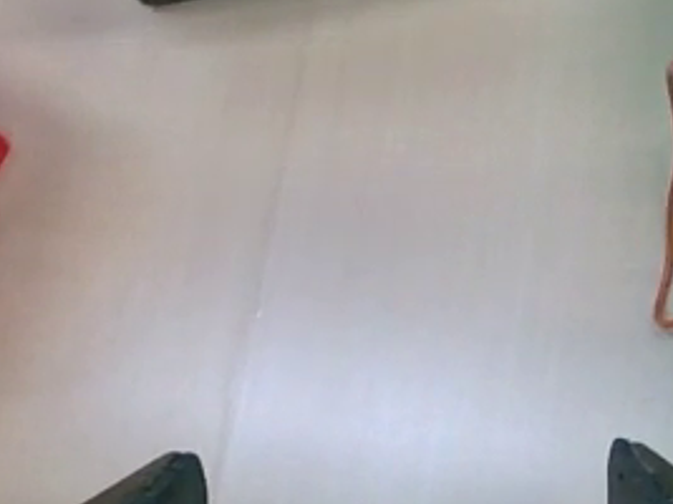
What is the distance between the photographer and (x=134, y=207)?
0.969 feet

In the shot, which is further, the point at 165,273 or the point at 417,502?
the point at 165,273

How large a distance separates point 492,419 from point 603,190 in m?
0.064

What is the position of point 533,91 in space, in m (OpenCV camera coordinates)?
(0.052, -0.042, 0.261)

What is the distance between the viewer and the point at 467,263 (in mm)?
255

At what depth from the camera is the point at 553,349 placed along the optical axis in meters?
0.241

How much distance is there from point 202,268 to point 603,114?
0.380 ft

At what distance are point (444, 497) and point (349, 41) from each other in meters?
0.129

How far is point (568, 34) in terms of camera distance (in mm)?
262

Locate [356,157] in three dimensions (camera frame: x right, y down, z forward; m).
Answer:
(0.006, -0.025, 0.274)

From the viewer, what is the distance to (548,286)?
0.246 meters

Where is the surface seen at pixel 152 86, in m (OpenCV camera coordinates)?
(-0.053, -0.048, 0.304)

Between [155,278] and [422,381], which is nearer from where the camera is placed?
[422,381]

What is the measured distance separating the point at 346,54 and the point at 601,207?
85 mm

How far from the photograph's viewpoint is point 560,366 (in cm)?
23.9

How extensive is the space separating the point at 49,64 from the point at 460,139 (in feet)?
0.442

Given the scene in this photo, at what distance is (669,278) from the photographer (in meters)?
0.235

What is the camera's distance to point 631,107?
251mm

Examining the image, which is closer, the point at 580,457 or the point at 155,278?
the point at 580,457

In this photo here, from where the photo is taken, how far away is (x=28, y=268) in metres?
0.303

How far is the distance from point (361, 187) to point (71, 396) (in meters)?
0.101
